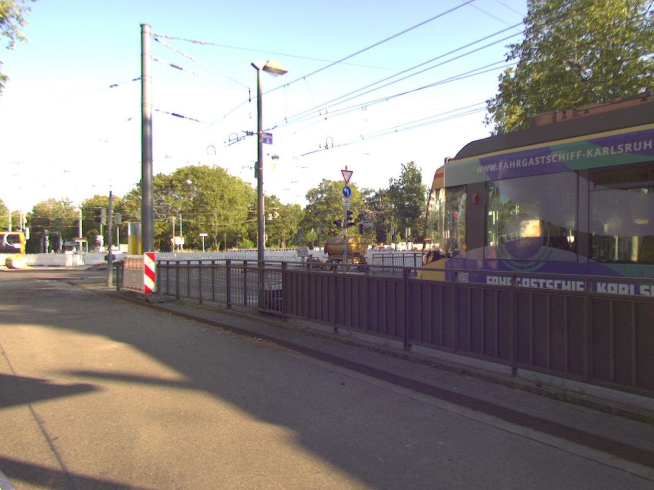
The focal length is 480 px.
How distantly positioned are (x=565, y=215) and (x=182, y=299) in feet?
29.5

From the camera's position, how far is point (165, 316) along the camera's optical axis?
9.97 meters

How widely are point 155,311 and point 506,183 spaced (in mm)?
7677

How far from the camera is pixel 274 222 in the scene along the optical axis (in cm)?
7937

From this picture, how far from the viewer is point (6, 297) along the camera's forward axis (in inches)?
621

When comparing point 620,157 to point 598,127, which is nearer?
point 620,157

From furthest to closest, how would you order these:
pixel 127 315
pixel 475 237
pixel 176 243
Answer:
pixel 176 243 > pixel 127 315 > pixel 475 237

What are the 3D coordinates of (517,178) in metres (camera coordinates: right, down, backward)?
(2.94, -1.00, -7.10)

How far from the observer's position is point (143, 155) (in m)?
15.3

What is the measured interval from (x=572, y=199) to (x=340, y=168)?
18140 millimetres

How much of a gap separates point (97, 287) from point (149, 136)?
645 centimetres

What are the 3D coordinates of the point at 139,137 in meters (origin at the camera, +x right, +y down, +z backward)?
(-5.73, -3.24, -15.30)

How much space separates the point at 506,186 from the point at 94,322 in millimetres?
8030

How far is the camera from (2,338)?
8.27 meters

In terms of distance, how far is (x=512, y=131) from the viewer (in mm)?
7473

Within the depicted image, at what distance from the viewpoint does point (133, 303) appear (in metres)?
12.5

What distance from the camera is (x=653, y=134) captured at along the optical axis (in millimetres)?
5556

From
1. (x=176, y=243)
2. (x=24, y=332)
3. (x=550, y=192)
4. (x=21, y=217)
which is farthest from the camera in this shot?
(x=176, y=243)

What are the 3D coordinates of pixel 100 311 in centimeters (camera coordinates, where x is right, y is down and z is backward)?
(-502, 145, -1117)

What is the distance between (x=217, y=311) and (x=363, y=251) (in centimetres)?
1709

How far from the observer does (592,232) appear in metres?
6.15

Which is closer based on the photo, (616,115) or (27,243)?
(616,115)

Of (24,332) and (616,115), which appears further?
(24,332)
